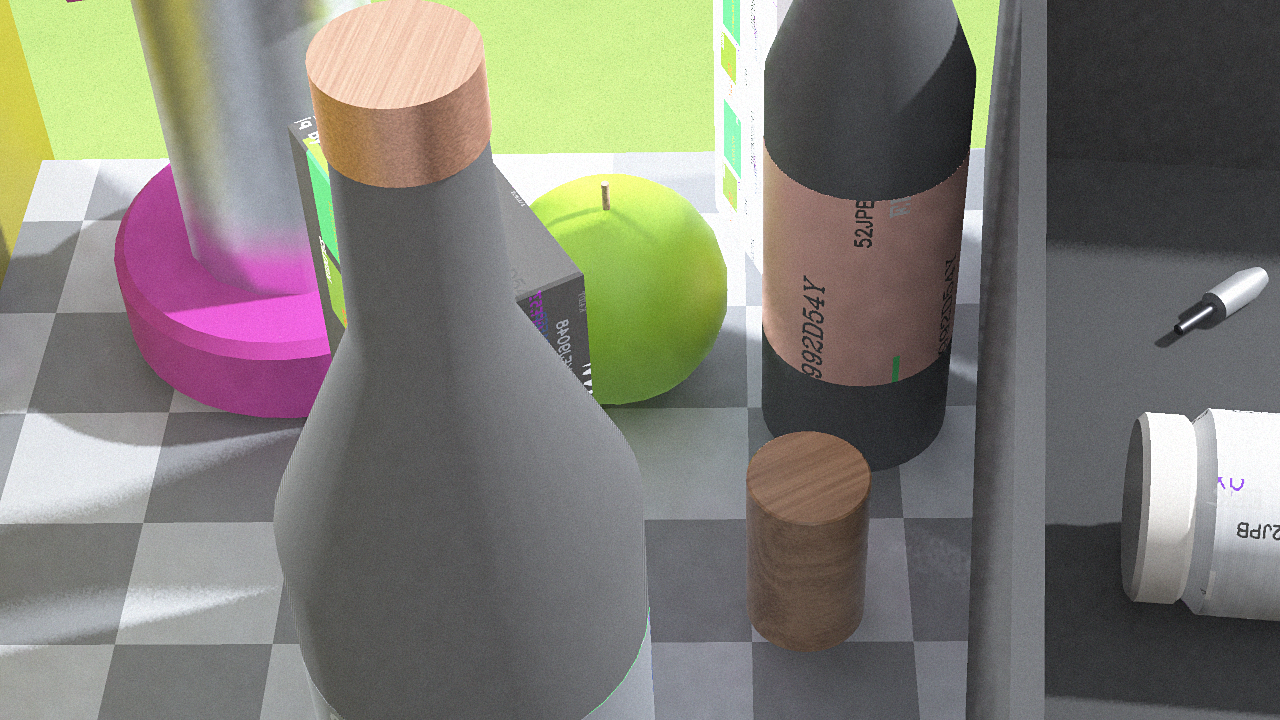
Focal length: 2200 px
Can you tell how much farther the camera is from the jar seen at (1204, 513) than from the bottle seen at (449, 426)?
20.8cm.
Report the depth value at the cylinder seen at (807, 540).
61.5cm.
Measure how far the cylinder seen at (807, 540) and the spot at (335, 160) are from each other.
27.4cm.
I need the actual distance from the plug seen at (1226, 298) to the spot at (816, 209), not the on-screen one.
18.0cm.
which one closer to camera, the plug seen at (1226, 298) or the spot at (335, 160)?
The spot at (335, 160).
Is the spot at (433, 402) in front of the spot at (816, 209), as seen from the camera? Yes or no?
Yes.
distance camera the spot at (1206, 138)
78.5cm.
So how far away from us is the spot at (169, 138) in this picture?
69.2cm.
